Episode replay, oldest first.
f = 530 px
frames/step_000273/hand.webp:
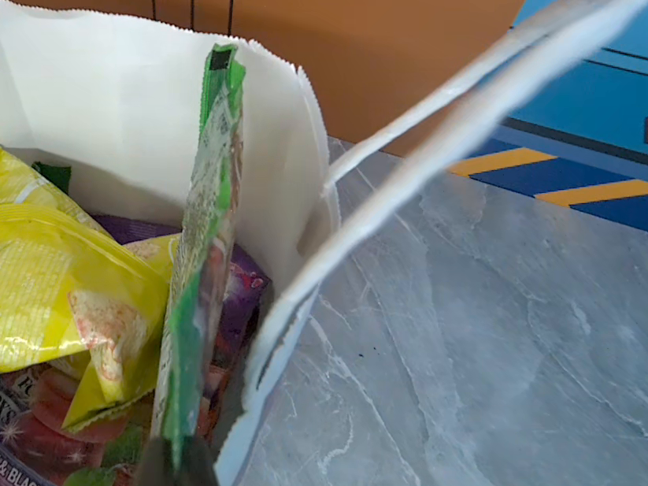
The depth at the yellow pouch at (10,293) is 8in.
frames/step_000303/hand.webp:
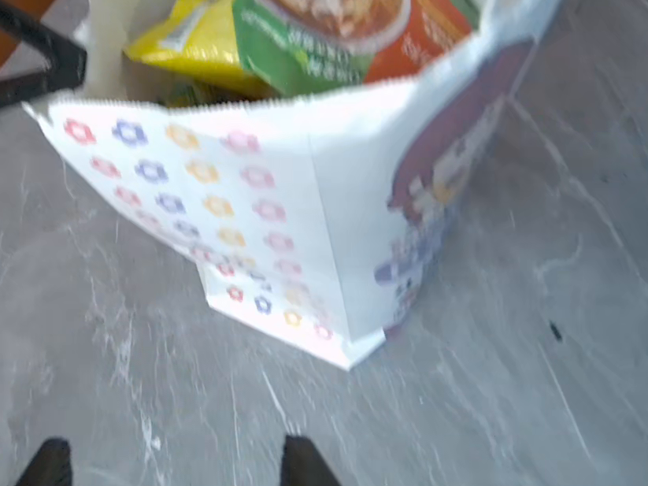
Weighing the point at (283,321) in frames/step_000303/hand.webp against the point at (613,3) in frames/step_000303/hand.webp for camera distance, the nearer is the point at (283,321) in frames/step_000303/hand.webp.
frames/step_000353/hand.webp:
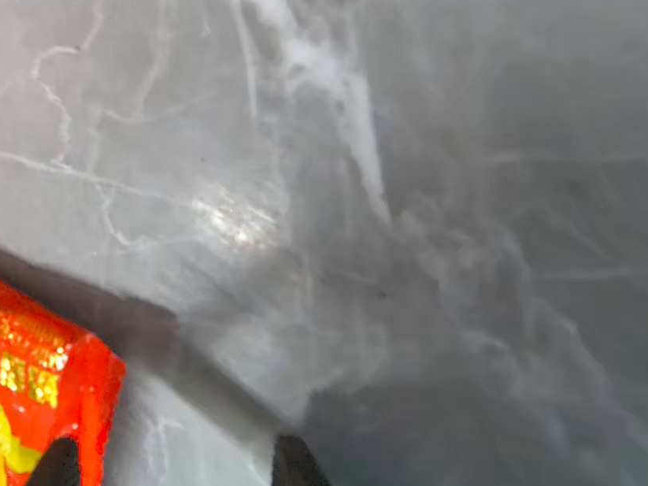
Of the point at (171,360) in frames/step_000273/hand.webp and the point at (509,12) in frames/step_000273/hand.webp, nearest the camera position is the point at (171,360) in frames/step_000273/hand.webp.
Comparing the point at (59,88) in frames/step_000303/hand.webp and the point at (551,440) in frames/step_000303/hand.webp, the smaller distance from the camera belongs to the point at (59,88) in frames/step_000303/hand.webp.
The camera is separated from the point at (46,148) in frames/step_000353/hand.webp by 4in.
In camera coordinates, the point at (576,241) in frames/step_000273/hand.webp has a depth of 21in.
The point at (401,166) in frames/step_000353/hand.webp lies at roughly 3in from the camera.
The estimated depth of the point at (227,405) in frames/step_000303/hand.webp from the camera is 15in.
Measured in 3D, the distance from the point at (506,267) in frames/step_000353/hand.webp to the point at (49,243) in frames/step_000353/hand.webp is 3in.
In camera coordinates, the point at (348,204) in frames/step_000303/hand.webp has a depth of 8in.
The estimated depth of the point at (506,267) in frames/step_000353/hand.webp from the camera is 4in.
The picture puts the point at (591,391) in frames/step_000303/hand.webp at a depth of 15in.
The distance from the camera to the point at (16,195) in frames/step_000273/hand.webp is 9in.
